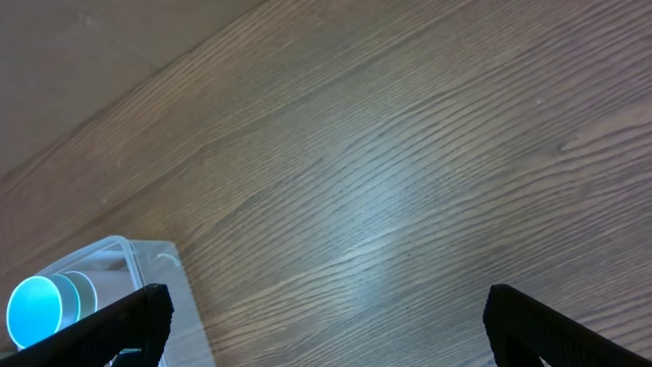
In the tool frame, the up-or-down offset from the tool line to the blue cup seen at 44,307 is 8.1in down.
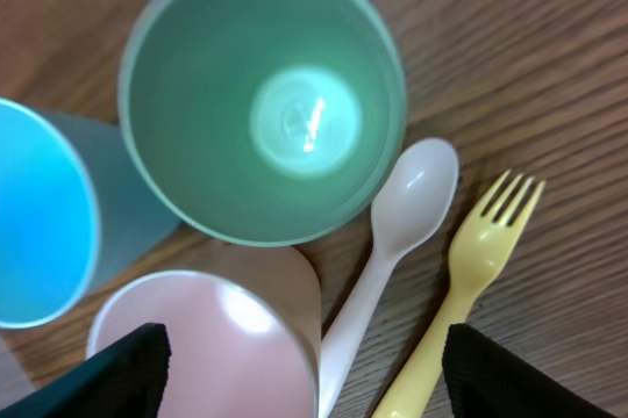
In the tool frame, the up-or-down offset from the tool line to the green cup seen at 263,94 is 1.8in up.
